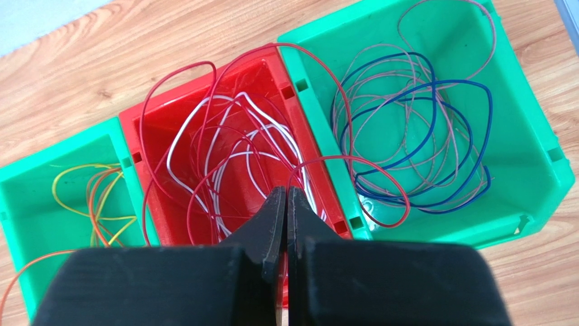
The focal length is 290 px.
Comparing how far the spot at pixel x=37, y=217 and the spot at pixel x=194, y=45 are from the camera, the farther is the spot at pixel x=194, y=45.
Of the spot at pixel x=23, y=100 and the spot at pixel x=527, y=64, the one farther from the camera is the spot at pixel x=23, y=100.
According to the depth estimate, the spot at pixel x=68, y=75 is thirty centimetres from the camera.
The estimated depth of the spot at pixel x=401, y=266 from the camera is three centimetres.
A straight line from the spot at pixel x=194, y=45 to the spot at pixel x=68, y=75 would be fourteen centimetres long.
